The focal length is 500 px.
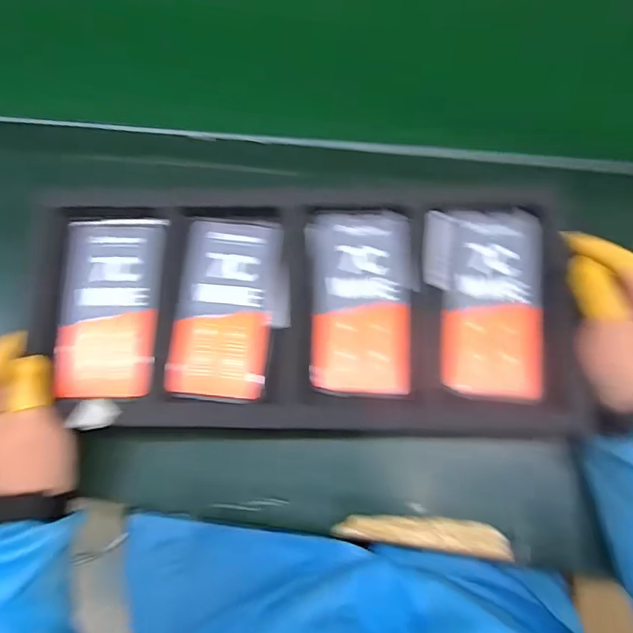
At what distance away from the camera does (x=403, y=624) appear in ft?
1.083

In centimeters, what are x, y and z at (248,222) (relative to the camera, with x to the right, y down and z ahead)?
(-6.4, -8.8, 47.0)

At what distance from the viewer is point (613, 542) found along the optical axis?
16.08 inches

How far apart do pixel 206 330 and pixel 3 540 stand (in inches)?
8.68

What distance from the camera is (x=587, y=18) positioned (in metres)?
0.630

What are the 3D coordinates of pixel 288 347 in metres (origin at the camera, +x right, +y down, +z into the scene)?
(-0.025, 0.028, 0.442)

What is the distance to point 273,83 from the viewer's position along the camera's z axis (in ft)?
2.756

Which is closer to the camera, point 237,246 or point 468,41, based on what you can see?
point 237,246

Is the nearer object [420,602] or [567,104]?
[420,602]

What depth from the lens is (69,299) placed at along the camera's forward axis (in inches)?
18.05

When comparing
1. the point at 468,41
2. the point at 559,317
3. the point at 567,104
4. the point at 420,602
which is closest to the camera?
the point at 420,602

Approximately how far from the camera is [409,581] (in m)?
0.366

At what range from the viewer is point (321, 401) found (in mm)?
430

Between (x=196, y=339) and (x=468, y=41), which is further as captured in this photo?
(x=468, y=41)

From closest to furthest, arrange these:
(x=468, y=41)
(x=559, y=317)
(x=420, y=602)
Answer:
(x=420, y=602) → (x=559, y=317) → (x=468, y=41)

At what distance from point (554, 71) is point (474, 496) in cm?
56.4

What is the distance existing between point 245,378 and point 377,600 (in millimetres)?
199

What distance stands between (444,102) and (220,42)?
1.210 ft

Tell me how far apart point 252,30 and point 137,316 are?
1.899 feet

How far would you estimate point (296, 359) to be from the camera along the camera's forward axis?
17.25 inches

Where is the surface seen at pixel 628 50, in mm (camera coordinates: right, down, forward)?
(368, -314, 593)

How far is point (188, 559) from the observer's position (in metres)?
0.576

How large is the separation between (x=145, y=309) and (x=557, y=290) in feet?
1.188
